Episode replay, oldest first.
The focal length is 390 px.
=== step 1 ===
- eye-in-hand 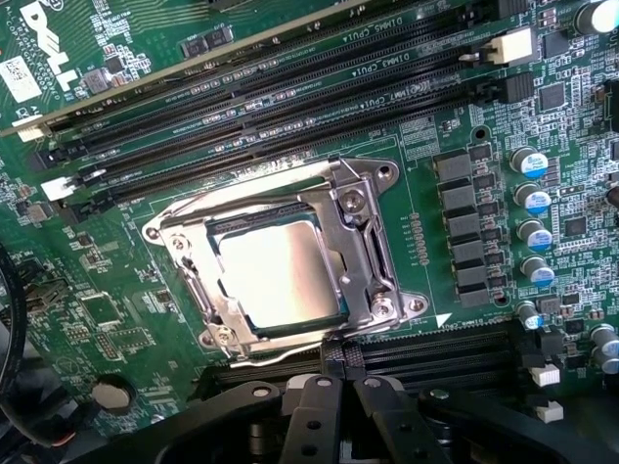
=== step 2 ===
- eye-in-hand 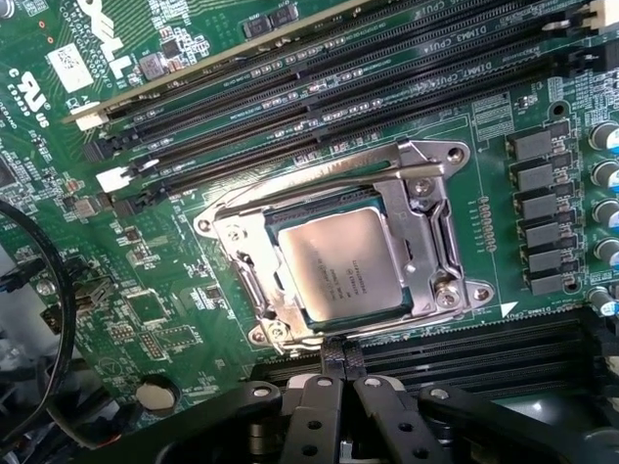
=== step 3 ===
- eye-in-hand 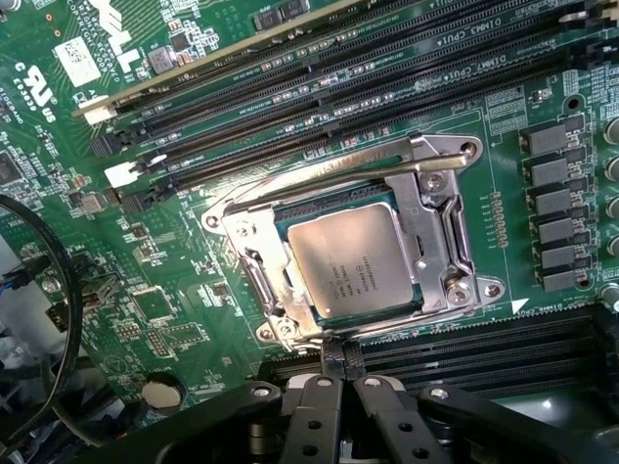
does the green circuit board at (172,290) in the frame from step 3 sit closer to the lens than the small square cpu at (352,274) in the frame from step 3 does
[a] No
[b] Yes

[a] No

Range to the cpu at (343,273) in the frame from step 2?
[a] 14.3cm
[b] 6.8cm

[a] 14.3cm

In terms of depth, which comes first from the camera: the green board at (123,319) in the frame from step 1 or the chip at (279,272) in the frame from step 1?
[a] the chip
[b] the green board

[a] the chip

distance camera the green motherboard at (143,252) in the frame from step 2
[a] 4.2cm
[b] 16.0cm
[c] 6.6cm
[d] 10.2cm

[b] 16.0cm

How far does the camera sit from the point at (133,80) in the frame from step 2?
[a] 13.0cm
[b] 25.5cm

[a] 13.0cm

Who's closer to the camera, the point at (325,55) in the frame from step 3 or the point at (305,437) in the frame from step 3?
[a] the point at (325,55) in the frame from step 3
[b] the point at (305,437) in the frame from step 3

[b] the point at (305,437) in the frame from step 3

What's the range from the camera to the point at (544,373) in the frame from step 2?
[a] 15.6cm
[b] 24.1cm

[a] 15.6cm

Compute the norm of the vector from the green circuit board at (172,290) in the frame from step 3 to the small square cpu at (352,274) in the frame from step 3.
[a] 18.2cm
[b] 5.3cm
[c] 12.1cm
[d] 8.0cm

[d] 8.0cm

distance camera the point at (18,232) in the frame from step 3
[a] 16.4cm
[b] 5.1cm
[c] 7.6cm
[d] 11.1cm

[a] 16.4cm

